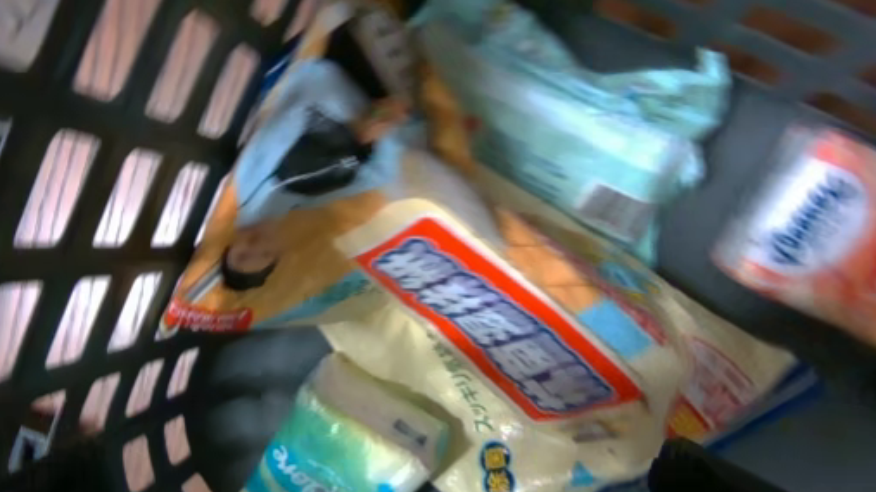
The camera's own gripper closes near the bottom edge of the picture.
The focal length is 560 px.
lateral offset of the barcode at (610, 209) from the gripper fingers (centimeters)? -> Right by 8.0 cm
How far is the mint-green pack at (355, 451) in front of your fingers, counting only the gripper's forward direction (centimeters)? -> Around 7.7 cm
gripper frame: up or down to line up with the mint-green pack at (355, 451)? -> Down
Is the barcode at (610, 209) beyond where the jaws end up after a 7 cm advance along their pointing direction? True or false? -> True
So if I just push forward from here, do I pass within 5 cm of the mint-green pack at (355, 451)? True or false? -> False
